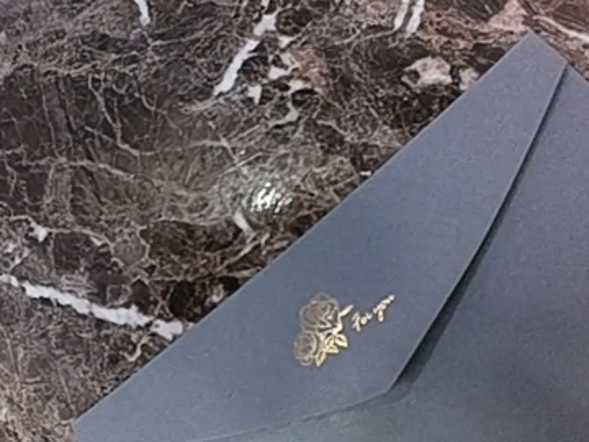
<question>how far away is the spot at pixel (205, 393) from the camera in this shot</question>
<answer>Close to 182 mm.</answer>
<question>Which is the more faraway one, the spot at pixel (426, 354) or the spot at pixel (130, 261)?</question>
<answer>Farther: the spot at pixel (130, 261)</answer>
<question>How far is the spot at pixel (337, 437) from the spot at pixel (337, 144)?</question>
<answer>They're about 95 mm apart.</answer>
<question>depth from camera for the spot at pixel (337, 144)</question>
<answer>Close to 188 mm.</answer>
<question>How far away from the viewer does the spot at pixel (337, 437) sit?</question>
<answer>I'd estimate 165 mm.</answer>
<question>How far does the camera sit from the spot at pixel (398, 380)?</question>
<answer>That's 164 mm.</answer>
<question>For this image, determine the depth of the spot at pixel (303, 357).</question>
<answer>It's about 174 mm away.</answer>
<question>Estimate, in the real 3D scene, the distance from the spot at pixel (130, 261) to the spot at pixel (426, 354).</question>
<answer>Straight line: 112 mm.</answer>
